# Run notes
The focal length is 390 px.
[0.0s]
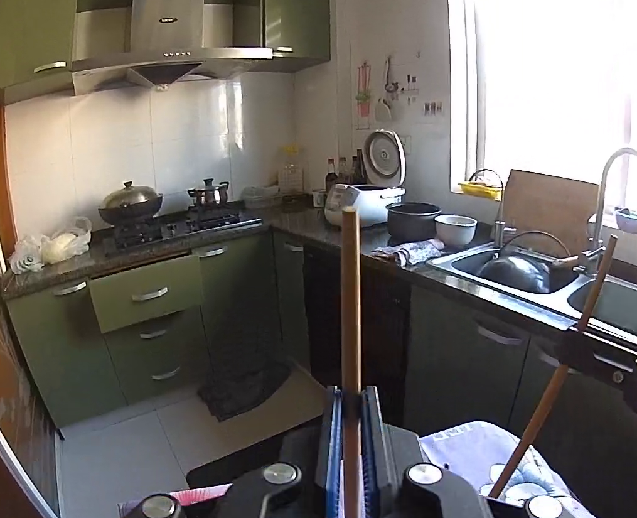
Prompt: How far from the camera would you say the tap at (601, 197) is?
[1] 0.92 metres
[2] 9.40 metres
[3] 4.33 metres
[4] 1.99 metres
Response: [1]

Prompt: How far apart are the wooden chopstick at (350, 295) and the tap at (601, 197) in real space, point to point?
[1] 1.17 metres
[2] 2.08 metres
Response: [1]

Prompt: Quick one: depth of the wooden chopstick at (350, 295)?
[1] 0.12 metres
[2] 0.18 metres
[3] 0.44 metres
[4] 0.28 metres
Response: [1]

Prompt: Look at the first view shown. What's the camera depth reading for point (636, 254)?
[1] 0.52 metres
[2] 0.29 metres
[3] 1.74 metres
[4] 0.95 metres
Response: [4]

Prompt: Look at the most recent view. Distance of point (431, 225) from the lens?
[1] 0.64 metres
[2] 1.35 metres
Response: [2]

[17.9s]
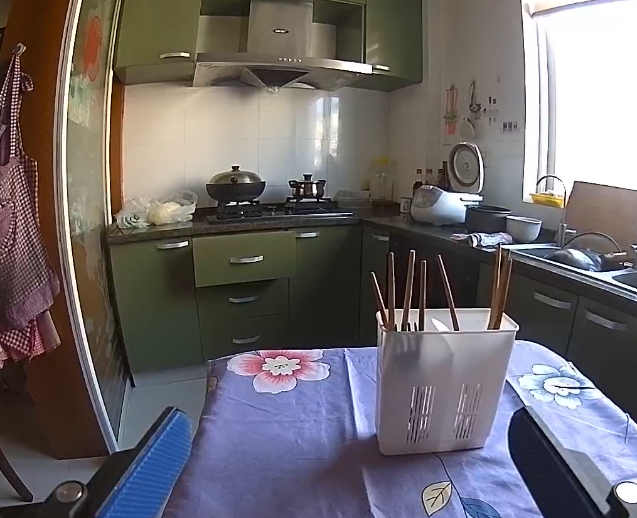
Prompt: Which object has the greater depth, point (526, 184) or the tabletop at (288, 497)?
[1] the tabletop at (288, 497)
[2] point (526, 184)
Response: [2]

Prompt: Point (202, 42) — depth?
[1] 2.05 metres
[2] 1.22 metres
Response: [1]

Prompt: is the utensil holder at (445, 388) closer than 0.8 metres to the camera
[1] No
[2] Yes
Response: [2]

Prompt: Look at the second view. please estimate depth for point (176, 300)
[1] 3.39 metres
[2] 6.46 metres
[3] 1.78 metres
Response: [3]

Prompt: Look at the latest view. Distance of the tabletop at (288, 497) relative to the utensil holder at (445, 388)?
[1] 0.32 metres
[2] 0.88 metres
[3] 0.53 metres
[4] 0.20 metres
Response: [4]

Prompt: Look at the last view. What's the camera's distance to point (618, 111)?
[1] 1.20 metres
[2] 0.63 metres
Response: [1]

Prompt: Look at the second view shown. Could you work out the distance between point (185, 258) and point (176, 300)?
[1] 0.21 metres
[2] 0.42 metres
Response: [1]

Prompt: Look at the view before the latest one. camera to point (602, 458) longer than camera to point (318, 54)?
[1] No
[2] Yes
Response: [1]

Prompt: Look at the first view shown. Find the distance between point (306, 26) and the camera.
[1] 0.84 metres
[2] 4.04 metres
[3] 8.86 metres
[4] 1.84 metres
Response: [4]

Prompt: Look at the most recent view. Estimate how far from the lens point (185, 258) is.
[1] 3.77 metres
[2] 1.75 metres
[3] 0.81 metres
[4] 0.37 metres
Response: [2]

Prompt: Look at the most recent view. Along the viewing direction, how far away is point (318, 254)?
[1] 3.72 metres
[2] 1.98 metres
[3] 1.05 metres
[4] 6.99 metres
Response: [2]

